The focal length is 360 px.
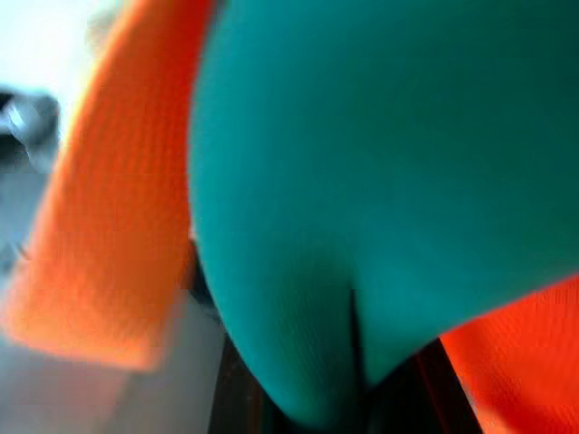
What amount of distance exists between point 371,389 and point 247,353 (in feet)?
0.07

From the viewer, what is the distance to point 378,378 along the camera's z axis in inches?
2.46

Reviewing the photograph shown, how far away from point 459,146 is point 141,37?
0.06 m

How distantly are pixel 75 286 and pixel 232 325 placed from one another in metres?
0.03

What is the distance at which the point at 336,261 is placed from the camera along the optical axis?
58 mm

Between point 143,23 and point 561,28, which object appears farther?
point 143,23

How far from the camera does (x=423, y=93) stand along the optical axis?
0.06 metres

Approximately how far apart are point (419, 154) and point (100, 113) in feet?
0.19

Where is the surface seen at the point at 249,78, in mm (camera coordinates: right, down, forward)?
(-6, -22, 57)

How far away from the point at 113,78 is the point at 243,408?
0.06 m

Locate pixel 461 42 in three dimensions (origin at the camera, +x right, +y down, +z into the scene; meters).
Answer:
(0.026, -0.026, 0.052)

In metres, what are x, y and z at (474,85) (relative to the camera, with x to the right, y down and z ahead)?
(0.029, -0.020, 0.055)

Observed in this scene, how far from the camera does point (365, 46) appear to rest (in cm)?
5.6

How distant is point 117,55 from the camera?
6.6cm

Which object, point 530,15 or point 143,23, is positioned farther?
point 143,23

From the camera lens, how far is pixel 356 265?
2.30 inches

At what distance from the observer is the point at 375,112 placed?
59 millimetres

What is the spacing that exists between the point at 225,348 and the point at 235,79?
0.05 m

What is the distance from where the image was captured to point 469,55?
0.05 m

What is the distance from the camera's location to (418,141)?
0.193 ft
